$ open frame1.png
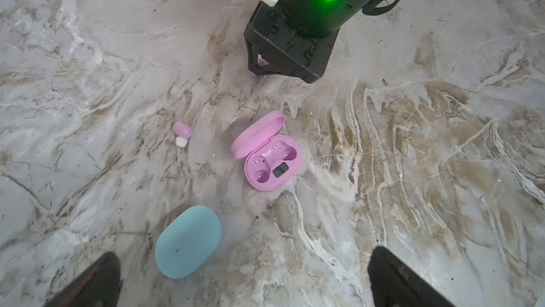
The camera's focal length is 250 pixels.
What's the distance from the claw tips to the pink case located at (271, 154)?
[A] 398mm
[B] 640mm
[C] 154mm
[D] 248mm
C

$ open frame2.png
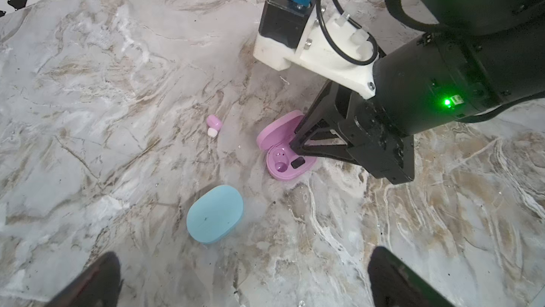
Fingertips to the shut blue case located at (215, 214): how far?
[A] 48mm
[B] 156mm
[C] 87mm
B

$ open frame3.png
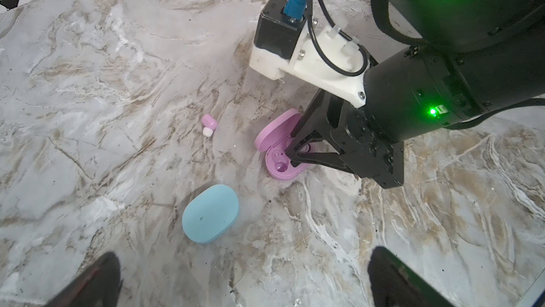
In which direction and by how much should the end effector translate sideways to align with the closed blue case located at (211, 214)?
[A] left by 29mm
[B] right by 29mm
A

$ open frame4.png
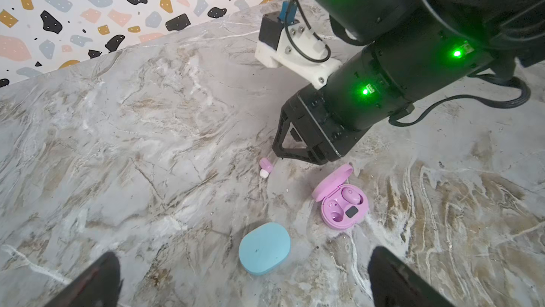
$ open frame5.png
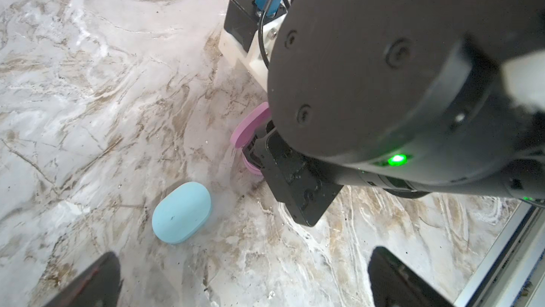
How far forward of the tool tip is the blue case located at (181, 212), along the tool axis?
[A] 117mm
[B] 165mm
A

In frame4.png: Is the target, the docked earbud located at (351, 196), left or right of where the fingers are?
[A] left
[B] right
B

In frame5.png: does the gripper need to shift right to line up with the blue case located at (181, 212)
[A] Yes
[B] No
B

